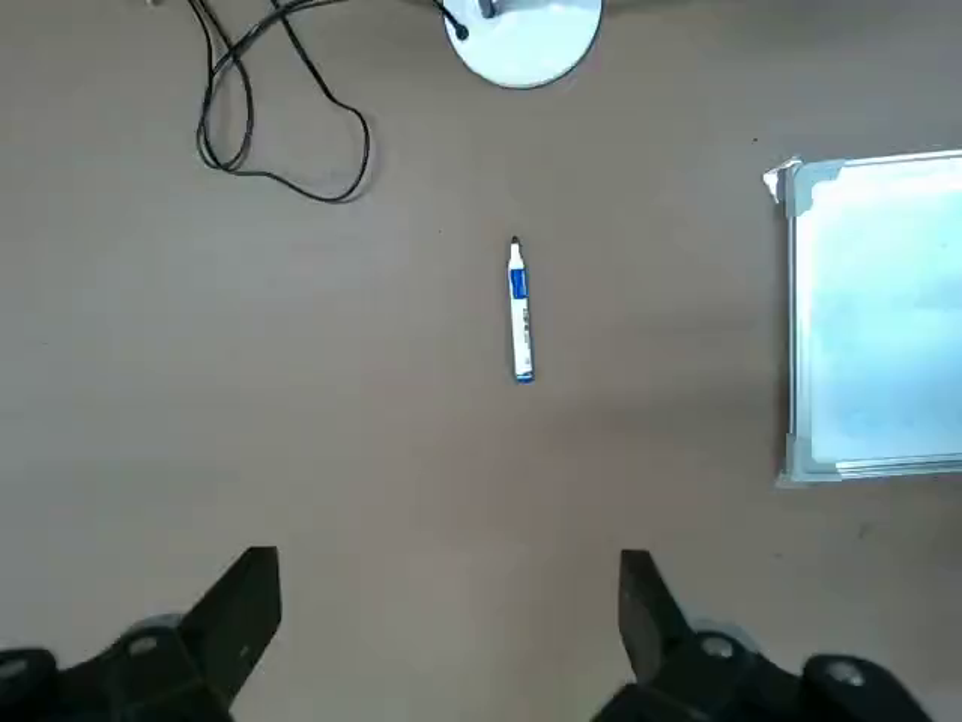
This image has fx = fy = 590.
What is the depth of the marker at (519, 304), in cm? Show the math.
Actual size ≈ 13.5 cm
Endpoints: (514, 238), (525, 382)
Size in pixels = √((525 − 514)² + (382 − 238)²) = 144 px
Depth = focal length × actual size / size in pixels = 590 × 13.5 / 144 = 55.3 cm
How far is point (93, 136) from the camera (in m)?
0.553
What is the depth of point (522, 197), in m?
0.542
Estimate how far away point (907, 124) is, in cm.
51.5
